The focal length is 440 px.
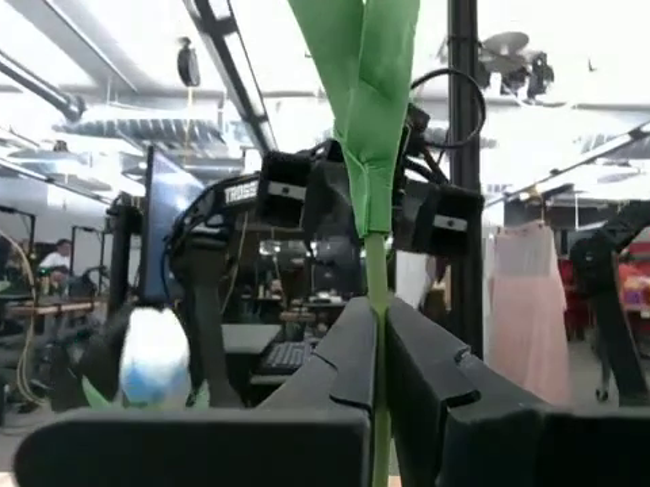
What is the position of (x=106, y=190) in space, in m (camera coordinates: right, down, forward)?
(-2.611, -0.639, 5.328)

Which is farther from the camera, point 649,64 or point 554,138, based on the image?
point 554,138

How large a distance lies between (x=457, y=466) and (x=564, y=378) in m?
4.040

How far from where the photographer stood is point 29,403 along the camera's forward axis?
3652 millimetres

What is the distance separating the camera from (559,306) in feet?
11.793

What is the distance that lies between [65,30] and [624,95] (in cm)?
459.6

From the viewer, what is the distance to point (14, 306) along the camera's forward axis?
379.9 centimetres

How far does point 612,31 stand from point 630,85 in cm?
78.9

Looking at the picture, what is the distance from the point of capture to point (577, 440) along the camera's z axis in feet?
0.109

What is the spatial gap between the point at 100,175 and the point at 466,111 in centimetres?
523.2

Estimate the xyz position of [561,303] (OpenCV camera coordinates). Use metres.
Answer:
(1.992, 0.508, 3.607)

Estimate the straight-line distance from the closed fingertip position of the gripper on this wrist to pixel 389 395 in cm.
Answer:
1.9

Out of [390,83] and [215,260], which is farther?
[215,260]

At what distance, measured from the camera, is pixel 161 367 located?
0.230 m

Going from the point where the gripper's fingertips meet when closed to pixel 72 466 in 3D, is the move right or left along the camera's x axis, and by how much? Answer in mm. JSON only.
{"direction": "left", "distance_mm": 35}

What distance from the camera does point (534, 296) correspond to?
11.802ft

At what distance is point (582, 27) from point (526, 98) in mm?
623

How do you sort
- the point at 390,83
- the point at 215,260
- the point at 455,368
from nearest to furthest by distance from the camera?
1. the point at 455,368
2. the point at 390,83
3. the point at 215,260

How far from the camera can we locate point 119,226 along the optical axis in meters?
1.285

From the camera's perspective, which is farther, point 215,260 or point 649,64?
point 649,64

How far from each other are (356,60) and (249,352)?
3.757ft

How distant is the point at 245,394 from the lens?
1.147m

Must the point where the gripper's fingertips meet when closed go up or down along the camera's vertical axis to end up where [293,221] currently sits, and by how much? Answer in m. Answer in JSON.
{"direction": "up", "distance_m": 0.039}

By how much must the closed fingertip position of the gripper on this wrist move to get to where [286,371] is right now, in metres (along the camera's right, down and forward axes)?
(-0.118, 0.329, 1.091)

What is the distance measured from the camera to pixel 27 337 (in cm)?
389.9

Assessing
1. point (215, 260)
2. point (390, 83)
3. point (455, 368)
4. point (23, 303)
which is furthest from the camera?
point (23, 303)

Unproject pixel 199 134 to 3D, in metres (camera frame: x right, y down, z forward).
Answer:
(-1.254, -1.094, 4.461)
